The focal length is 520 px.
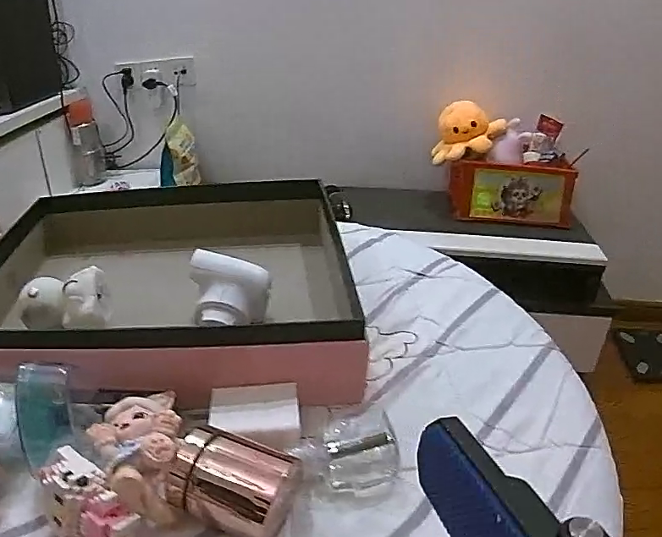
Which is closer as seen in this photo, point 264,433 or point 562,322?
point 264,433

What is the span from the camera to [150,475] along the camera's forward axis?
0.22m

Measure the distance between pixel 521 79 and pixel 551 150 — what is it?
8.36 inches

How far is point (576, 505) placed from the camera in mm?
237

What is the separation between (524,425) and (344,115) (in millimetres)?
1257

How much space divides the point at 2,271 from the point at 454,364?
1.181 ft

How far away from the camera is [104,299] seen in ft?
1.11

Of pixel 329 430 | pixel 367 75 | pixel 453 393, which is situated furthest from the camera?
pixel 367 75

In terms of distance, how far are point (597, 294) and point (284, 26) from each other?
108.4 cm

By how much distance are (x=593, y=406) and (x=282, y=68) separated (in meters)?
1.28

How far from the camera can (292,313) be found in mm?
389

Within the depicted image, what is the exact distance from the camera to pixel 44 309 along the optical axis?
31.4cm

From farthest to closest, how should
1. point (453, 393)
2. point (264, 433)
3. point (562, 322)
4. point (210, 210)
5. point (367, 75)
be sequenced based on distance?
point (367, 75), point (562, 322), point (210, 210), point (453, 393), point (264, 433)

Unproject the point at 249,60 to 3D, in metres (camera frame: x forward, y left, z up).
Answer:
(1.377, 0.207, 0.586)

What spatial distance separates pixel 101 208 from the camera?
1.544 feet

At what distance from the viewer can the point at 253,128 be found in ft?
4.82

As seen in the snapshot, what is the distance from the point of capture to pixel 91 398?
28.0 centimetres

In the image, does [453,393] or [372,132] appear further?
[372,132]

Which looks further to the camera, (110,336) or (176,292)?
(176,292)

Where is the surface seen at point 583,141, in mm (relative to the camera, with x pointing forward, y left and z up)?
(1406, -777, 366)

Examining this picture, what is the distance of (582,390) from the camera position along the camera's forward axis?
0.32m

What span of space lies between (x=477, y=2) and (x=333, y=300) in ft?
3.97

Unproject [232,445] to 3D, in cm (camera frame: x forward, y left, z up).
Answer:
(22.8, 4.3, -8.1)
